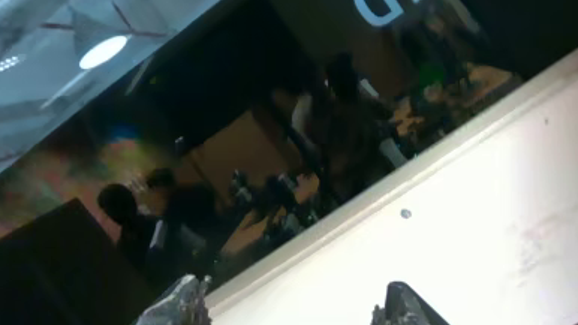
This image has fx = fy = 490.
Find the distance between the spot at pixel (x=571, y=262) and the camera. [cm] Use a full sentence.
The distance from the camera to the spot at pixel (x=571, y=262) is 82.8 centimeters.
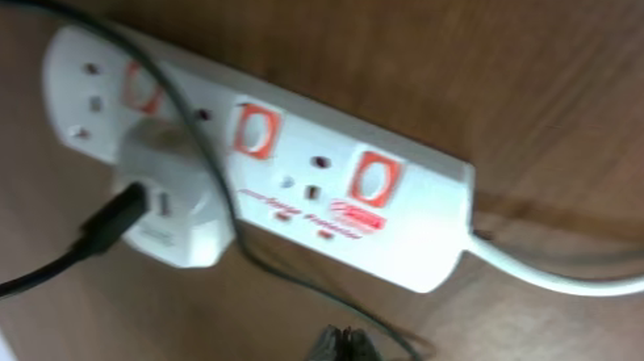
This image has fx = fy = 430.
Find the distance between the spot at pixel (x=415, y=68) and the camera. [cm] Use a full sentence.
The distance from the camera to the spot at pixel (x=415, y=68) is 17.0 centimeters.
